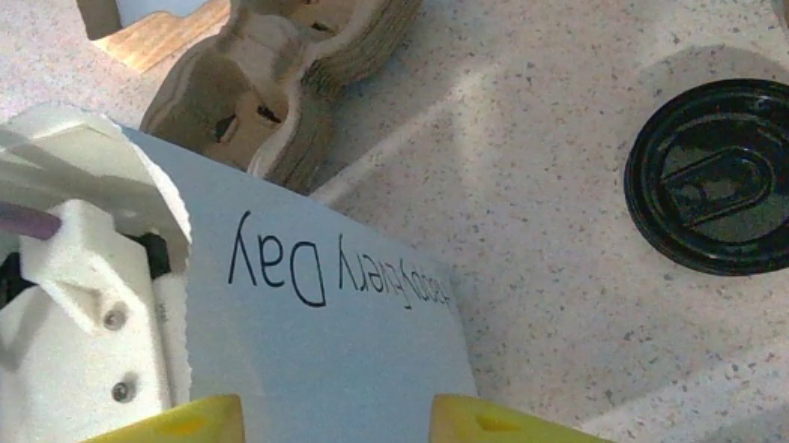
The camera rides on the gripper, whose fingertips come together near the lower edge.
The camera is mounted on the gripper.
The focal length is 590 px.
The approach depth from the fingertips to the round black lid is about 190 mm.
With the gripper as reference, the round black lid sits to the right.
